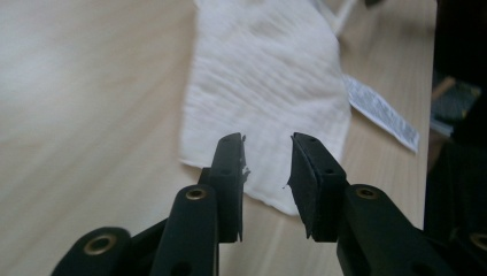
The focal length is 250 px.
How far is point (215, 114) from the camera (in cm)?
20.1
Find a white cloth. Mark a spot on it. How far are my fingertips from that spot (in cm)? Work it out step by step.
Where the fingertips would meet: at (264, 154), depth ≈ 11.4 cm
White cloth: at (265, 93), depth ≈ 21.8 cm
Ahead = object depth - fingertip depth = 21.8 - 11.4 = 10.4 cm
Right of the fingertips ≈ 1.0 cm
Down from the fingertips ≈ -4.6 cm
Distance = √(ahead² + right² + down²) = √(10.4² + 1.0² + (-4.6)²) = 11.4 cm
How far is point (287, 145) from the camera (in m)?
0.195
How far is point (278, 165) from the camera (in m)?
0.183
